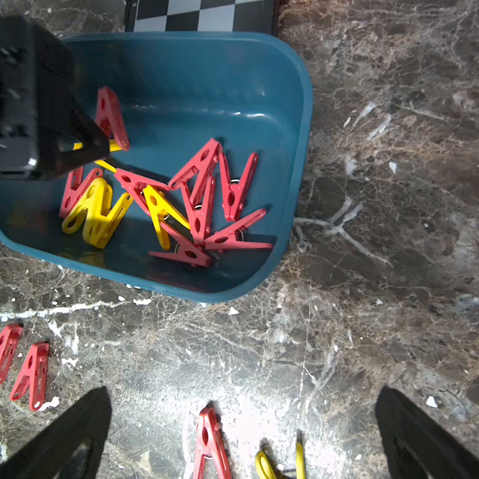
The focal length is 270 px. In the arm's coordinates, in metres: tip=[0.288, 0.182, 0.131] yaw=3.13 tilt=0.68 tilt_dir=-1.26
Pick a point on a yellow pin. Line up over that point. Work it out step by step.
Yellow pin: at (161, 208)
Spot straight below the gripper: (281, 343)
Offset right in the picture ~ -0.100 m
Offset up in the picture ~ 0.103 m
Picture right, in the arm's axes = (cos(yaw), sin(yaw)) = (cos(3.13), sin(3.13)) = (-1.000, 0.012)
Picture up, in the arm's axes = (-sin(yaw), cos(yaw)) = (-0.012, -1.000)
Move = offset right * picture right + offset up * picture up = -0.100 * (-1.000, 0.012) + 0.103 * (-0.012, -1.000) = (0.099, -0.104) m
Target = tip + move = (0.288, 0.182) + (0.099, -0.104) = (0.387, 0.078) m
Length of the move = sqrt(0.099**2 + (-0.104)**2) = 0.144 m
Lined up already (within 0.02 m)? 0.144 >= 0.02, so no
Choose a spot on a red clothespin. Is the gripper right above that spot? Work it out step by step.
Red clothespin: at (33, 373)
Spot straight below the gripper: (281, 343)
Offset right in the picture ~ -0.228 m
Offset up in the picture ~ -0.034 m
Picture right, in the arm's axes = (cos(yaw), sin(yaw)) = (cos(3.13), sin(3.13)) = (-1.000, 0.012)
Picture up, in the arm's axes = (-sin(yaw), cos(yaw)) = (-0.012, -1.000)
Move = offset right * picture right + offset up * picture up = -0.228 * (-1.000, 0.012) + (-0.034) * (-0.012, -1.000) = (0.228, 0.031) m
Target = tip + move = (0.288, 0.182) + (0.228, 0.031) = (0.516, 0.213) m
Length of the move = sqrt(0.228**2 + 0.031**2) = 0.230 m
Lined up (within 0.02 m)? 0.230 >= 0.02, so no
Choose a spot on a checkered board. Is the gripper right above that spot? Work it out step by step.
Checkered board: at (222, 20)
Spot straight below the gripper: (281, 343)
Offset right in the picture ~ -0.040 m
Offset up in the picture ~ 0.247 m
Picture right, in the arm's axes = (cos(yaw), sin(yaw)) = (cos(3.13), sin(3.13)) = (-1.000, 0.012)
Picture up, in the arm's axes = (-sin(yaw), cos(yaw)) = (-0.012, -1.000)
Move = offset right * picture right + offset up * picture up = -0.040 * (-1.000, 0.012) + 0.247 * (-0.012, -1.000) = (0.037, -0.247) m
Target = tip + move = (0.288, 0.182) + (0.037, -0.247) = (0.325, -0.065) m
Length of the move = sqrt(0.037**2 + (-0.247)**2) = 0.250 m
Lined up (within 0.02 m)? 0.250 >= 0.02, so no
